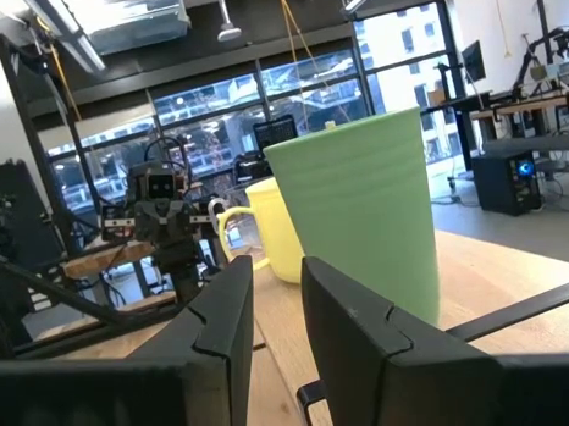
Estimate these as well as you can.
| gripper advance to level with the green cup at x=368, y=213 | 8 cm |
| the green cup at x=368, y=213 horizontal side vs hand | Right |
